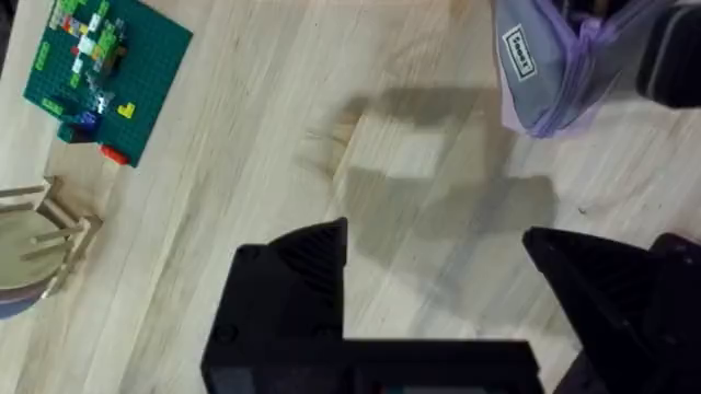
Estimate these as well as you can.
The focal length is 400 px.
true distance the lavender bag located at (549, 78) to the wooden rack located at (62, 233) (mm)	520
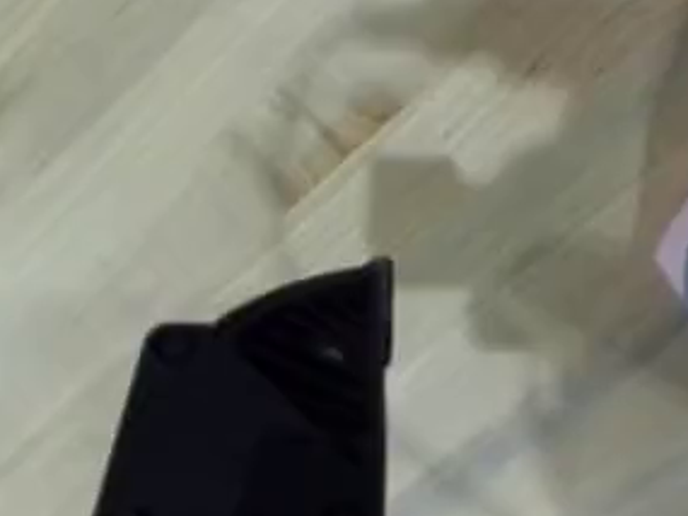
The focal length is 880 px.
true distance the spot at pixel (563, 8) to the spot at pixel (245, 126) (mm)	154
